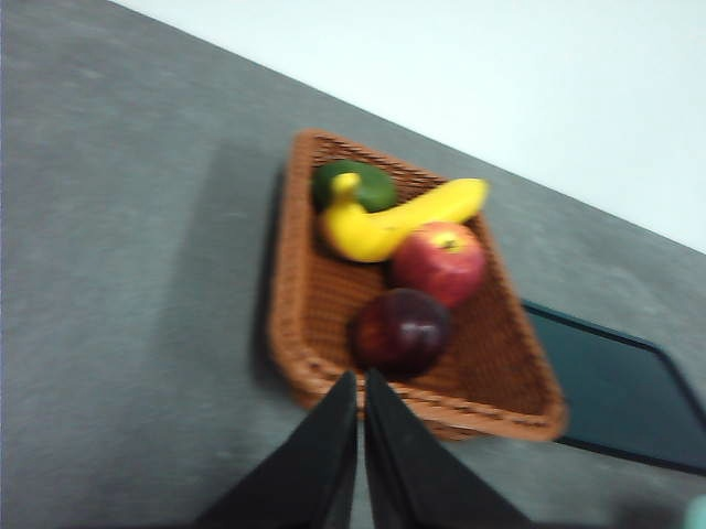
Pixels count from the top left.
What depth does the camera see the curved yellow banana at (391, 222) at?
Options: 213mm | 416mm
416mm

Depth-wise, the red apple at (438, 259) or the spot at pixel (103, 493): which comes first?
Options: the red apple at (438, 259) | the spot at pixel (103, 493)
the spot at pixel (103, 493)

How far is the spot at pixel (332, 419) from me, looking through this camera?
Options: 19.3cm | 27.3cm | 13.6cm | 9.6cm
9.6cm

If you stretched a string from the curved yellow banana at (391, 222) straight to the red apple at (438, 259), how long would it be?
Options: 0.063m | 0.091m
0.063m

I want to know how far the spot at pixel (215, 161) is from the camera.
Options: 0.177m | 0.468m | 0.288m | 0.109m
0.468m

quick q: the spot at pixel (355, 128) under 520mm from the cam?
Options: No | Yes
No

